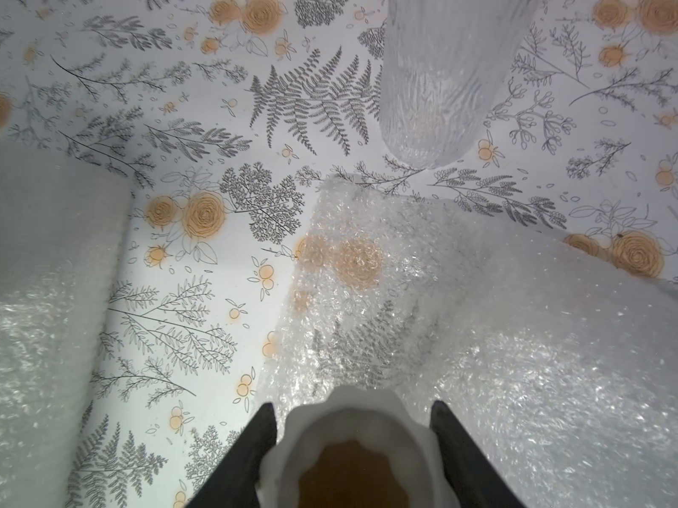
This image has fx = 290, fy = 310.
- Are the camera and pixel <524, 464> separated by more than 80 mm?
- Yes
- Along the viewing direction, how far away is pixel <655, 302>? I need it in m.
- 0.204 m
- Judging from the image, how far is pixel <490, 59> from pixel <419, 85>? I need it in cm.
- 4.0 cm
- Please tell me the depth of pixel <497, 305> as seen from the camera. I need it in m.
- 0.218 m
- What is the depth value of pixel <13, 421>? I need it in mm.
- 192 mm
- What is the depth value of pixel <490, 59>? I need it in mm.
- 137 mm
